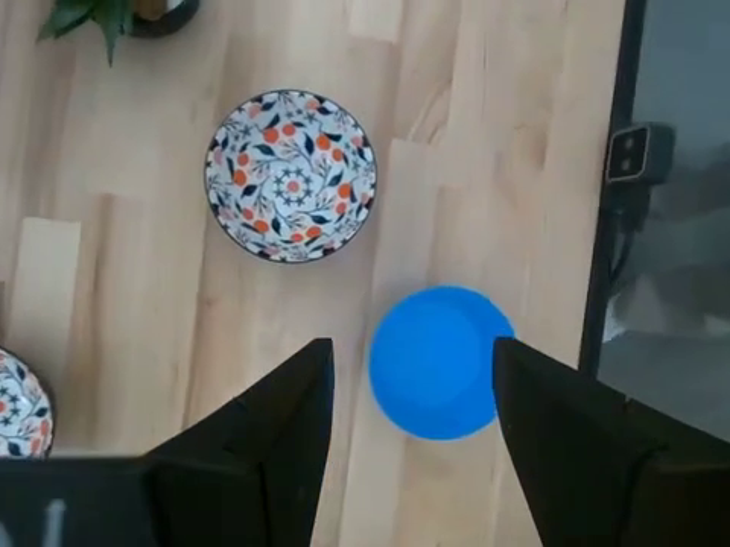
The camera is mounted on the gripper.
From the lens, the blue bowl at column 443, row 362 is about 0.42 meters away.
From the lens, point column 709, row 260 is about 0.38 meters away.
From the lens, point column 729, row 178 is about 0.37 meters away.
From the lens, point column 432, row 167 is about 0.42 meters away.
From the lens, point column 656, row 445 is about 0.06 meters away.
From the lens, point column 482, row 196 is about 0.43 meters away.
